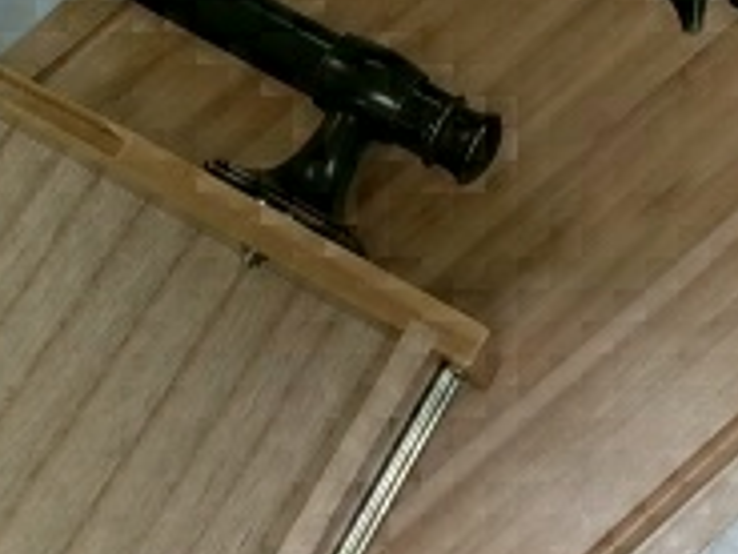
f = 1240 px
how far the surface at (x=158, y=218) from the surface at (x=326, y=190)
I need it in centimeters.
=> 9.7 centimeters.
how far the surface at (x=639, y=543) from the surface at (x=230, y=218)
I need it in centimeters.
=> 17.5 centimeters.
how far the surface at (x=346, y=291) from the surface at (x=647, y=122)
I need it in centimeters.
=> 14.6 centimeters.
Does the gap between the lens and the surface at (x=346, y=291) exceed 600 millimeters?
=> No.
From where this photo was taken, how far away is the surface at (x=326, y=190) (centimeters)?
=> 36.5 centimeters.
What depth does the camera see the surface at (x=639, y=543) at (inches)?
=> 16.0 inches.
